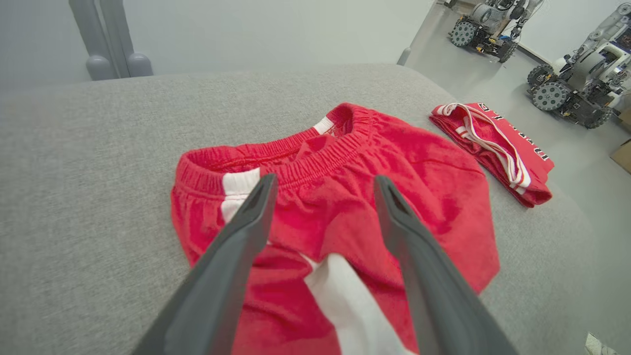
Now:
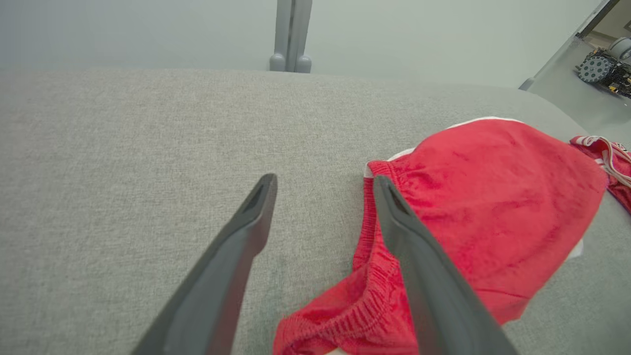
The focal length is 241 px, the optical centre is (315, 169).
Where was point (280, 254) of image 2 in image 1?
out of view
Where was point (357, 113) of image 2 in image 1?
[135, 137]
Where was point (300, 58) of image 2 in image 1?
[132, 57]
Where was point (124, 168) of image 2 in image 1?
out of view
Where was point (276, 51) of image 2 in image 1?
[91, 53]
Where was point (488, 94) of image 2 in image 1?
[344, 75]
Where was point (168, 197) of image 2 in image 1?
out of view
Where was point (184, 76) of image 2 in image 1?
out of view
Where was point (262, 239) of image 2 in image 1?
on the gripper
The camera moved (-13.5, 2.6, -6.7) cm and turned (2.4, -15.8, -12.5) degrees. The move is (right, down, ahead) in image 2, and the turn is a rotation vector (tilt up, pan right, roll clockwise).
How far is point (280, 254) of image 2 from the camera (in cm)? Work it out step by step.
Same point in image 1: out of view, so can't triangulate
Depth by eye ≈ 17.5 cm
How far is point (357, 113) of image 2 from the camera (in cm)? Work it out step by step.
Same point in image 1: (135, 137)
Lens distortion: small
With the camera's turn undone = (135, 137) rotated by (-2.4, 15.8, 12.5) degrees = (231, 125)
Shift in x = 231 − 357 = -126 px
Pixels from centre = 231 − 315 = -84 px
Depth = (focal length × move right − pixels from centre × move ahead) ÷ shift = (241 × (-13.5) − (-84) × (-6.7)) ÷ (-126) = (-3253.5 − 562.8) ÷ (-126) = -3816.3 ÷ (-126) = 30.3 cm
